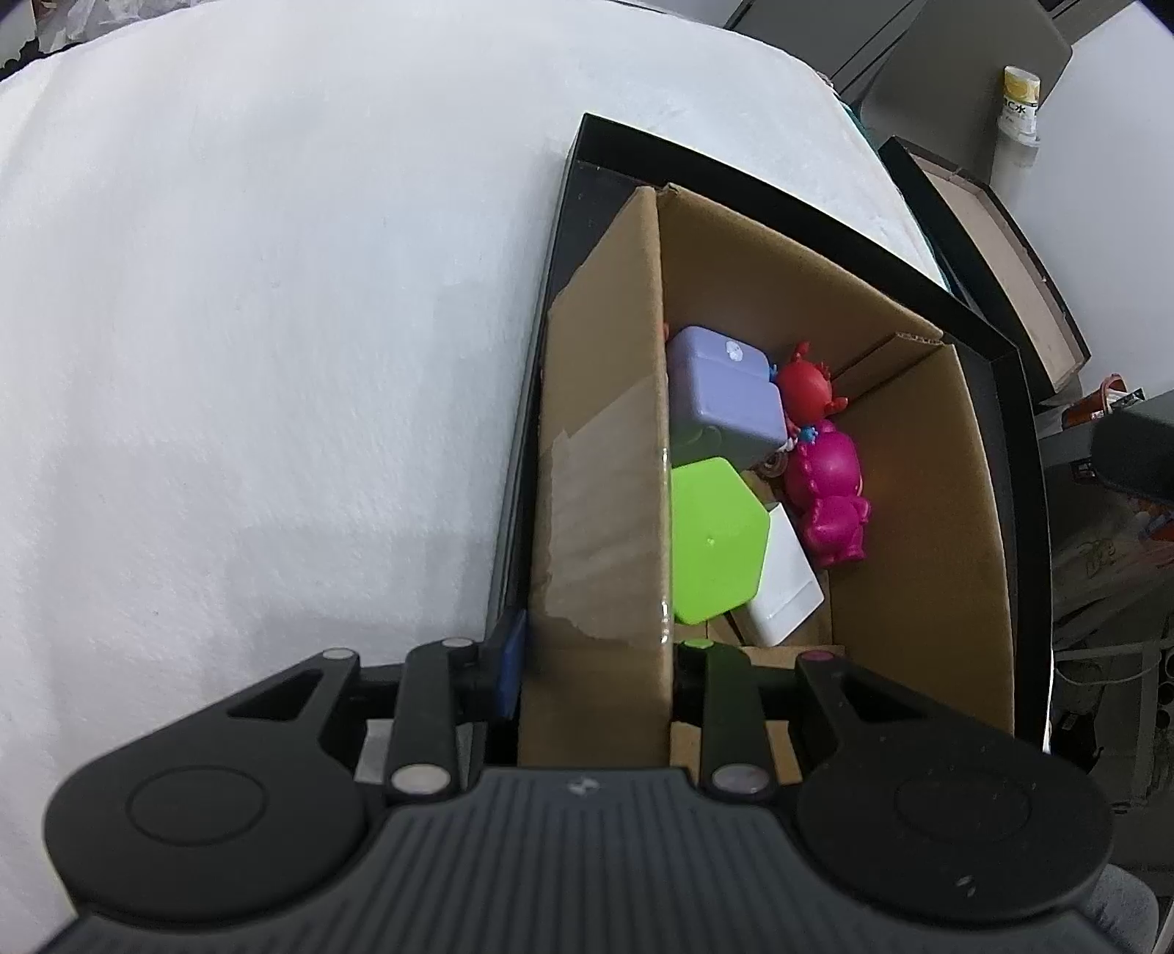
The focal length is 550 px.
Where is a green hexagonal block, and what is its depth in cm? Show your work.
Position in the image: (719, 518)
Edge pixels: (719, 458), (721, 613)
Apparent span = sqrt((721 - 719)^2 + (613 - 458)^2) = 155 px
Actual span: about 4.7 cm
Distance from the camera = focal length * actual span / apparent span = 550 * 4.7 / 155 = 16.7 cm
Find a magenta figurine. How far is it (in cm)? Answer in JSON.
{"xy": [821, 478], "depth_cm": 22.0}
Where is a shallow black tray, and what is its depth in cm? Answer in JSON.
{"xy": [613, 157], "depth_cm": 28.0}
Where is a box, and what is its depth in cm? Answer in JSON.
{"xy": [923, 614], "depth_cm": 18.9}
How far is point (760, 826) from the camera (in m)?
0.051
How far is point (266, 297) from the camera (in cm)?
19.7
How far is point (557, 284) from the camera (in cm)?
24.9
